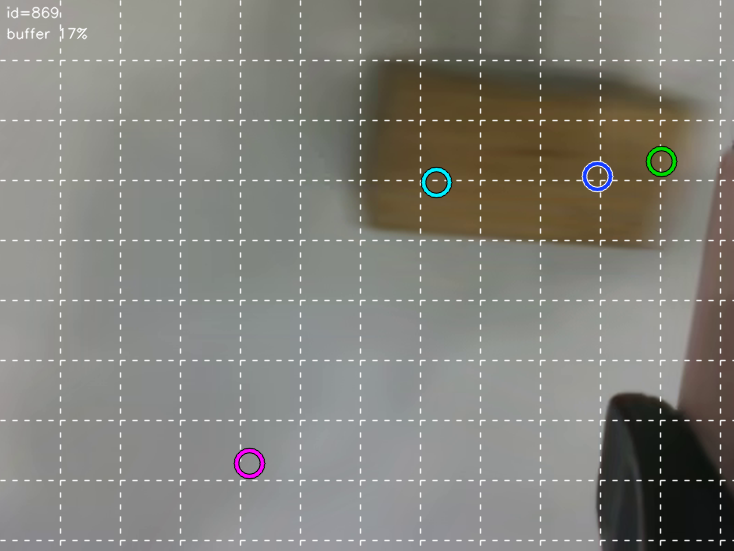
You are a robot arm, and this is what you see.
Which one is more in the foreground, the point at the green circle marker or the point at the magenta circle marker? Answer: The point at the green circle marker
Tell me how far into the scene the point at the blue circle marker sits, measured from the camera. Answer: Roughly 16.4 cm
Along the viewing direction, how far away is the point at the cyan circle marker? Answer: Roughly 16.0 cm
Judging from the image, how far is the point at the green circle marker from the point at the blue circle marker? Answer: Roughly 1.4 cm
